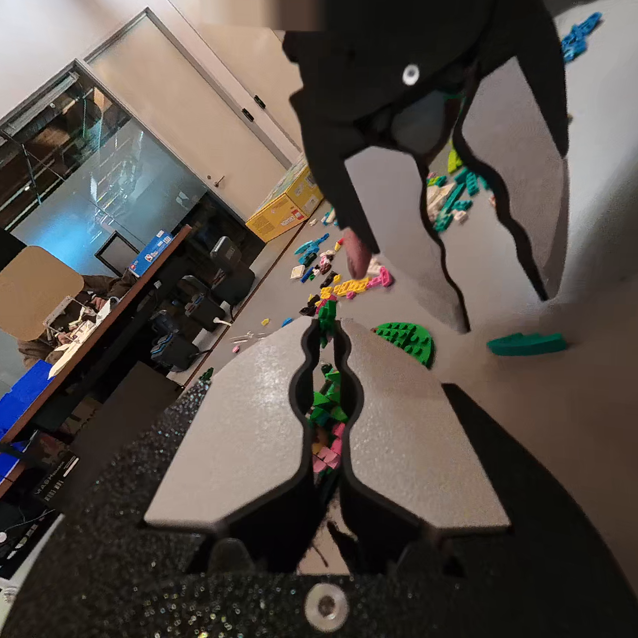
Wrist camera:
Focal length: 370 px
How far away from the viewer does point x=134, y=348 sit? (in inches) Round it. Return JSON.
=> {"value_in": 67}
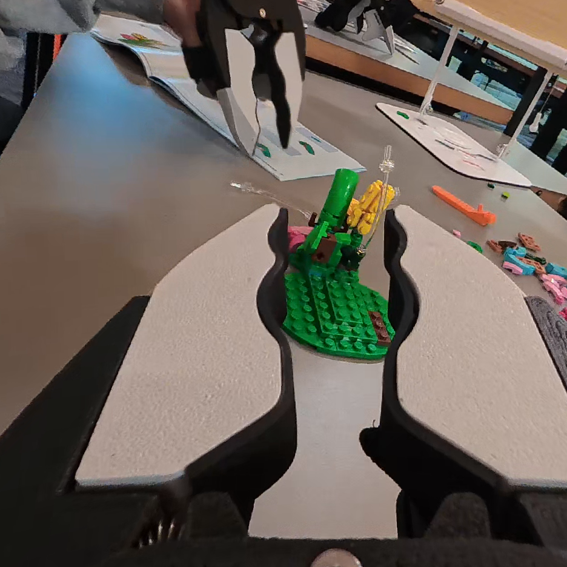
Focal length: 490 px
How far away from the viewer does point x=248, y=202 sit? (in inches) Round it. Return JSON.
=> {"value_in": 14}
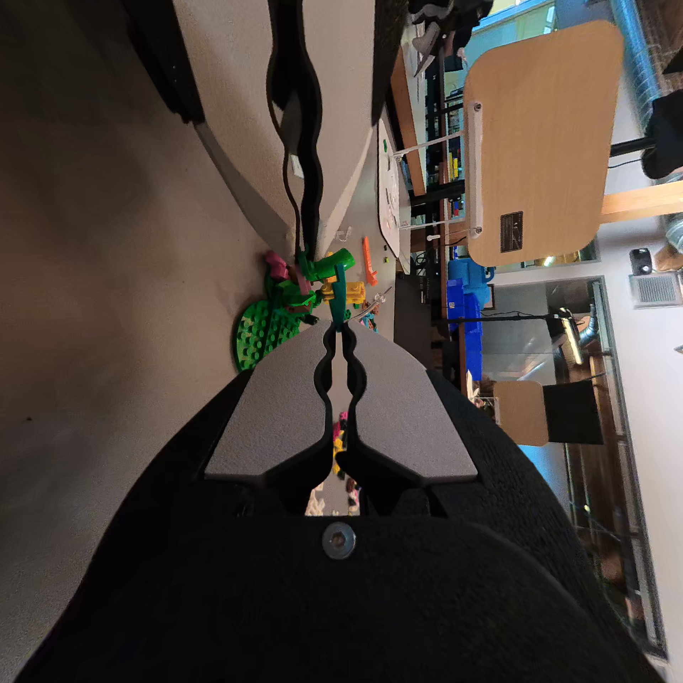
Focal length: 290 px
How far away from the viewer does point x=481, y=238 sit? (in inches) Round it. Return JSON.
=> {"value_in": 22}
